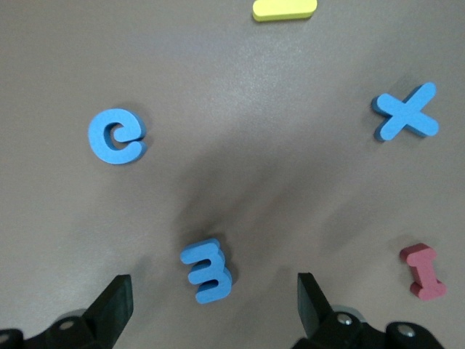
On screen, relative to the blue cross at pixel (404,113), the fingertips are lower.
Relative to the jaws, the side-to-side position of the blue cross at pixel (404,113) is 10.3 centimeters to the right.
